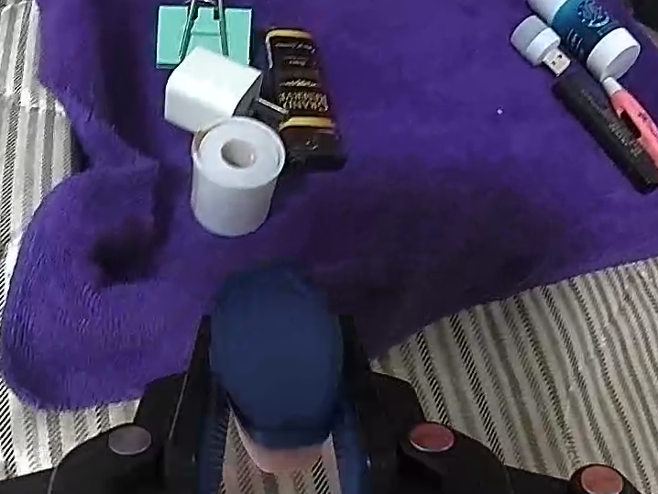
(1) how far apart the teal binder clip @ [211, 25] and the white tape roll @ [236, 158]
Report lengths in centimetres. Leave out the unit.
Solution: 8.0
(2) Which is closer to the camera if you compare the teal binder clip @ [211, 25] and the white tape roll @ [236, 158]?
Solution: white tape roll
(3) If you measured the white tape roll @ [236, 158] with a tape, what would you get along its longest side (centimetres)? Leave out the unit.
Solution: 4.0
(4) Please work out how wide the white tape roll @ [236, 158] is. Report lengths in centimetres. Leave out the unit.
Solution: 2.7
